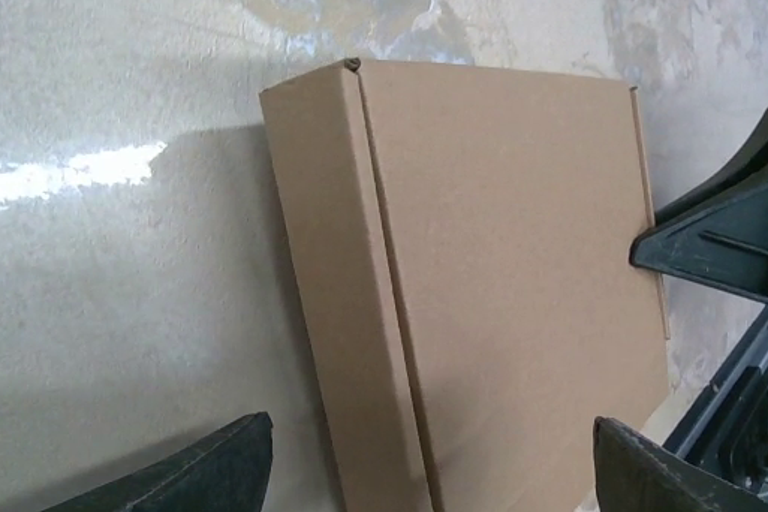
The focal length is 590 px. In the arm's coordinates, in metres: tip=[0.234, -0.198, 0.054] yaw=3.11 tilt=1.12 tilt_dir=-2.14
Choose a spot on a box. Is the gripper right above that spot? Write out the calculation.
Box: at (467, 202)
Spot straight below the gripper: (416, 425)
Offset right in the image ≈ 0.019 m
Offset up in the image ≈ 0.063 m
Image right, in the arm's axes = (cos(yaw), sin(yaw)) = (cos(3.11), sin(3.11)) = (-1.000, 0.032)
Image up, in the arm's axes = (-sin(yaw), cos(yaw)) = (-0.032, -1.000)
Move = offset right * image right + offset up * image up = 0.019 * (-1.000, 0.032) + 0.063 * (-0.032, -1.000) = (-0.021, -0.062) m
New position = tip + move = (0.234, -0.198) + (-0.021, -0.062) = (0.213, -0.260) m
Distance to move = sqrt((-0.021)^2 + (-0.062)^2) = 0.065 m
Lined up (within 0.02 m)? 0.065 >= 0.02, so no
